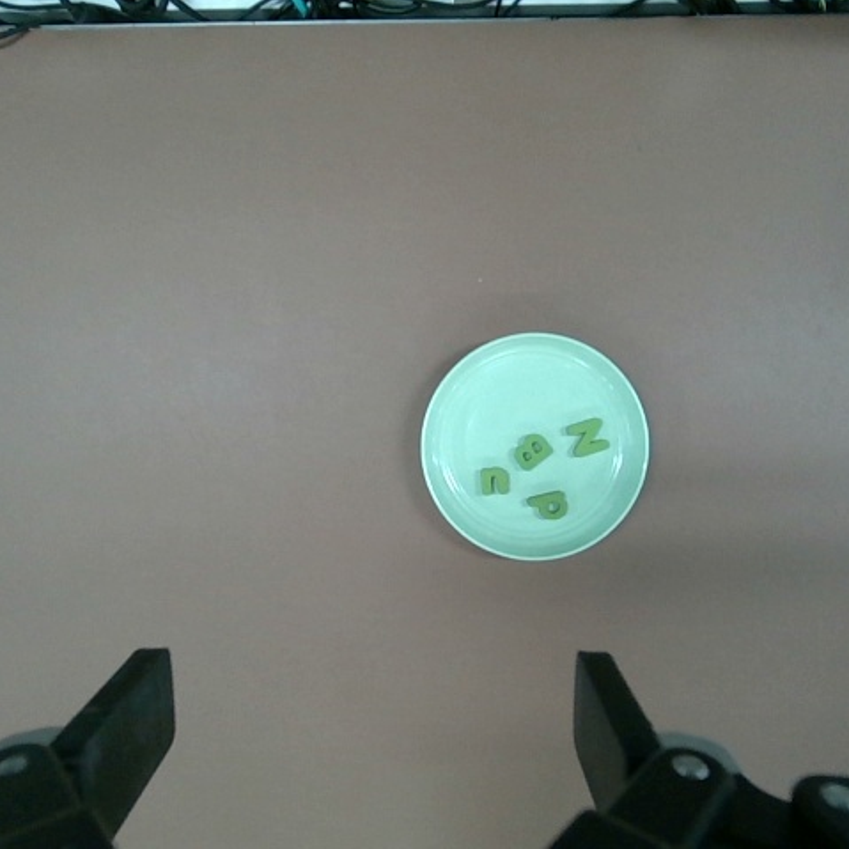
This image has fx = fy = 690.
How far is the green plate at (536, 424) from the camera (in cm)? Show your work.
True span ≈ 19.9 cm
Edges: (535, 334), (535, 559)
Span in the image = 559 - 334 = 225 px
Distance from the camera = focal length · true span / span in the image = 690 · 19.9 / 225 = 61.0 cm
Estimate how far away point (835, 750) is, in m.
0.635
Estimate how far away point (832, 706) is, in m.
0.634
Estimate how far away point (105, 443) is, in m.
0.628
